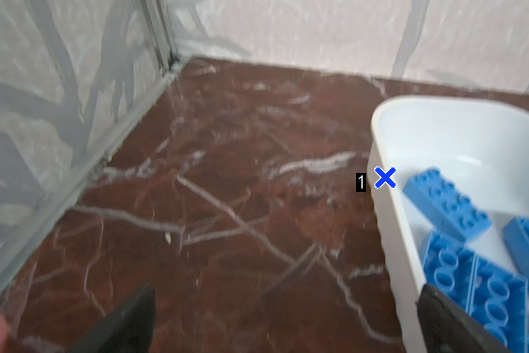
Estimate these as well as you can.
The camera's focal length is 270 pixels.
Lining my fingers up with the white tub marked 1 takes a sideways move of 0.072 m right.
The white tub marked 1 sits 0.189 m from the camera.
